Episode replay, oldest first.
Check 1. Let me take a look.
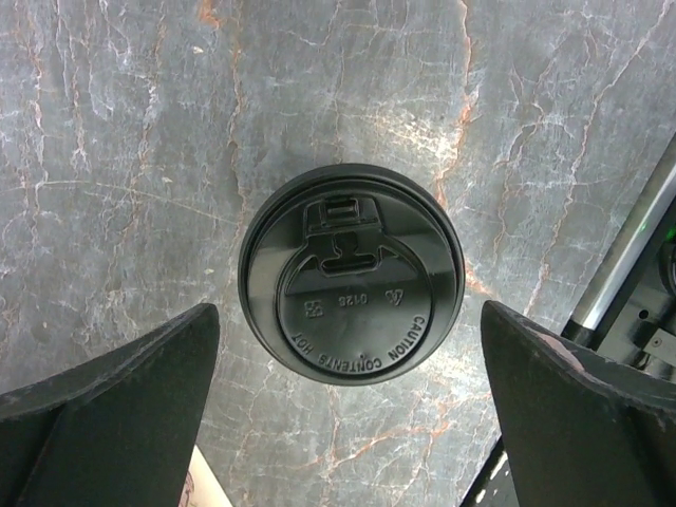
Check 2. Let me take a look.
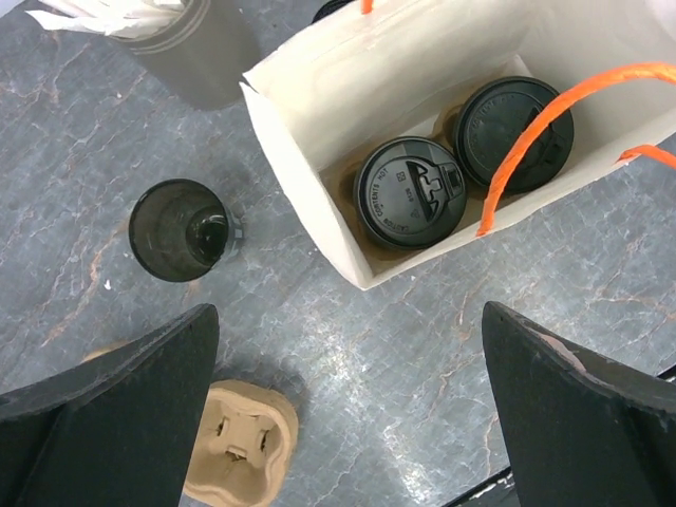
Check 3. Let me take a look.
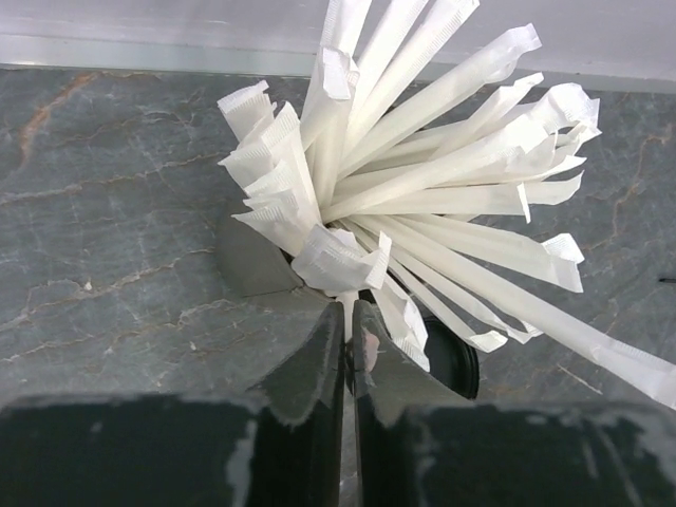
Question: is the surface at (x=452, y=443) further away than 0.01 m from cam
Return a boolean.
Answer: True

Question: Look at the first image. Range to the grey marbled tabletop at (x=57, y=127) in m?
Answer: 0.257 m.

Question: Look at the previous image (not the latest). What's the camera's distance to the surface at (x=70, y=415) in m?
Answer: 0.072 m.

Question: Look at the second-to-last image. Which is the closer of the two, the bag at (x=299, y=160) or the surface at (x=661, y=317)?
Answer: The bag at (x=299, y=160).

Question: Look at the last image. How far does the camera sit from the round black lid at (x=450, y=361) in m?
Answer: 0.393 m.

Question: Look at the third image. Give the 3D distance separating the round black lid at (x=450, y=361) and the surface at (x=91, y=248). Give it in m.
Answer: 0.293 m.

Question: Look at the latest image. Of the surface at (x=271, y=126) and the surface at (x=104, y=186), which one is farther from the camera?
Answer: The surface at (x=104, y=186).

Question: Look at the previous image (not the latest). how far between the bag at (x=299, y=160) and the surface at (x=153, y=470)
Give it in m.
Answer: 0.152 m.

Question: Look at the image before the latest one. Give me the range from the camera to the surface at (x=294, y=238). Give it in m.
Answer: 0.479 m.

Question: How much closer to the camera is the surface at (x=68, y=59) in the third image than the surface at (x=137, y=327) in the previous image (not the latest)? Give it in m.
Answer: 0.172 m.

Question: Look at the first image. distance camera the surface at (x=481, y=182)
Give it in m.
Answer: 0.263 m.

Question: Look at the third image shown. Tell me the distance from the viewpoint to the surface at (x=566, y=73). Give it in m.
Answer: 0.506 m.

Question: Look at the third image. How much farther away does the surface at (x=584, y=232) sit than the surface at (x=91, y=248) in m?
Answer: 0.172 m.

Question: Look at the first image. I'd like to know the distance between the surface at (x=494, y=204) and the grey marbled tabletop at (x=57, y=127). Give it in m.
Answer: 0.252 m.

